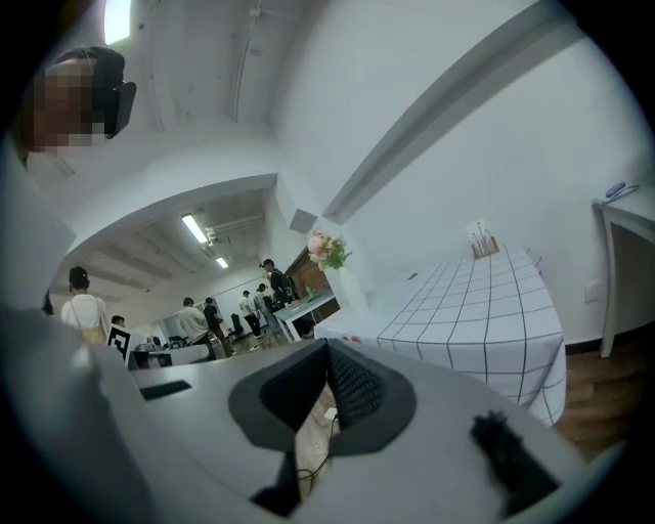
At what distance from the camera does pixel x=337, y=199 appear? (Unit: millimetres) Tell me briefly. Measured from the camera, pixel x=337, y=199 is 1191 mm away.
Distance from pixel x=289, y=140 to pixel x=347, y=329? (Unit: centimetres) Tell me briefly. Going straight from pixel x=347, y=329 to pixel x=289, y=140 covers 178 cm.
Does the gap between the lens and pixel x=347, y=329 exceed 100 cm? no
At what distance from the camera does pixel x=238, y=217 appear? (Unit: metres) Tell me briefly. Measured from the camera, pixel x=238, y=217 is 3.35 m away.
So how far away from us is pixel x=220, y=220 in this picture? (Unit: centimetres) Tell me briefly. Relative to the camera, pixel x=220, y=220 sits at a depth of 307 cm.
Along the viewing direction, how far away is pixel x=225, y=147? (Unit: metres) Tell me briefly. Looking through the camera, pixel x=225, y=147 is about 1.24 m away.
